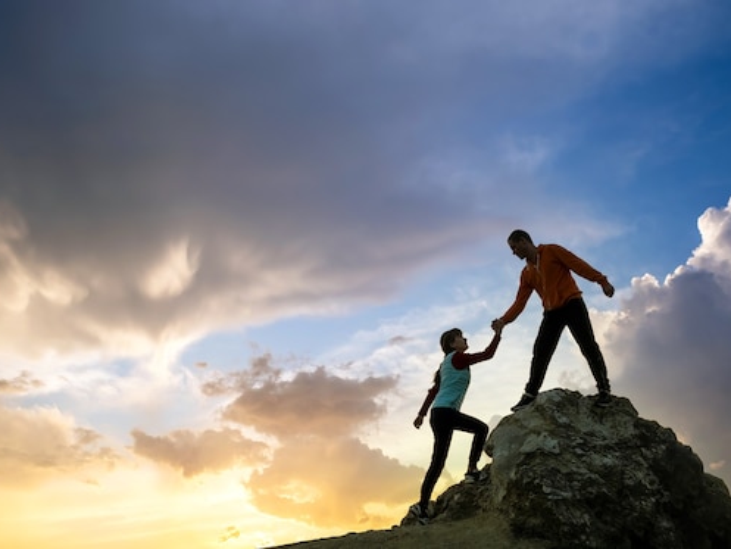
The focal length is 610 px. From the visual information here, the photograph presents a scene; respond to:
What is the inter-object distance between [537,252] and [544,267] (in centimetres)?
34

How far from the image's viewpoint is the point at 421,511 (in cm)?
1166

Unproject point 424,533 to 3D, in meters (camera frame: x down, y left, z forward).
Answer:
(4.43, -1.01, 10.38)

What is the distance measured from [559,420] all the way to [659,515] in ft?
7.32

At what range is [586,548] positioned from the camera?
9.42 metres

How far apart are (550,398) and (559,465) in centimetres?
155

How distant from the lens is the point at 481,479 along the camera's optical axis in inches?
466

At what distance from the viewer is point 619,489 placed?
10.2 m

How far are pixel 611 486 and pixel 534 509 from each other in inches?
57.6

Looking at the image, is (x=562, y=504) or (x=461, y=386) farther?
(x=461, y=386)

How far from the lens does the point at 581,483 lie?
10.0m

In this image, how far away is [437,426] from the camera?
11.5 metres

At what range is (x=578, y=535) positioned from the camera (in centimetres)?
954

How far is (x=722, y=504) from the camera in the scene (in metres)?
11.2

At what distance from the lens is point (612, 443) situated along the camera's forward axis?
10845 millimetres

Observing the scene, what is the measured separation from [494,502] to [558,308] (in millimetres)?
3714

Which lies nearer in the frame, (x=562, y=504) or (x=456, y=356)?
(x=562, y=504)

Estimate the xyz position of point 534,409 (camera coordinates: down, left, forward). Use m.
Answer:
(2.56, -3.20, 11.37)

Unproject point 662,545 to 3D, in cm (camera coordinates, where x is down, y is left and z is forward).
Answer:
(452, -496, 994)

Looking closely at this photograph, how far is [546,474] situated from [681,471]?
119 inches
